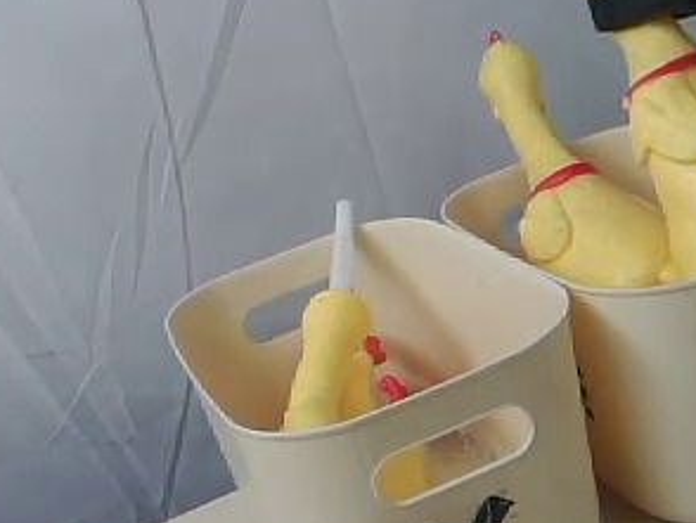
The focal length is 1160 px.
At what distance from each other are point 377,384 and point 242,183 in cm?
20.8

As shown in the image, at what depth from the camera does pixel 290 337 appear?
74.4 centimetres

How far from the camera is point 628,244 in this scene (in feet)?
2.100

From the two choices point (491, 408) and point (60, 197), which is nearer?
point (491, 408)

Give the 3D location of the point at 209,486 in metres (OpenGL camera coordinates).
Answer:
(-0.112, -0.182, -0.931)

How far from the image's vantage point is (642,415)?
590 millimetres

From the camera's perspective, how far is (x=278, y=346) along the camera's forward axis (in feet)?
2.448

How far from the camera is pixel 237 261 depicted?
0.881 meters

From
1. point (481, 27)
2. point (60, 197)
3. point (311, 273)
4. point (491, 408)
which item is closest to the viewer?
point (491, 408)

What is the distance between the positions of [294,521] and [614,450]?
0.609ft

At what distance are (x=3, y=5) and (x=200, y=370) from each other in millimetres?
297

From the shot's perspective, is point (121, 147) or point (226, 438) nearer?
point (226, 438)

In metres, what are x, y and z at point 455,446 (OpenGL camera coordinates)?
(0.068, -0.117, -0.736)

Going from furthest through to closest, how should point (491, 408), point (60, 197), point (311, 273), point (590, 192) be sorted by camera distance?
1. point (60, 197)
2. point (311, 273)
3. point (590, 192)
4. point (491, 408)

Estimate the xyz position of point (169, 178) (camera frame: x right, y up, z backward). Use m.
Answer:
(-0.130, 0.060, -0.844)

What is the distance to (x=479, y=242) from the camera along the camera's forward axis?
26.03 inches

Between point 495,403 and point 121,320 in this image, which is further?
point 121,320

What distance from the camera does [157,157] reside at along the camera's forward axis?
836 mm

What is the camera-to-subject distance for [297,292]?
78.1 cm

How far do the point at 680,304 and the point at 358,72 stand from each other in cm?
38.7

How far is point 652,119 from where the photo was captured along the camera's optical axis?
60.8cm

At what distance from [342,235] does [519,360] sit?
0.804 feet

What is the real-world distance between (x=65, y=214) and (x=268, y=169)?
15.3 centimetres
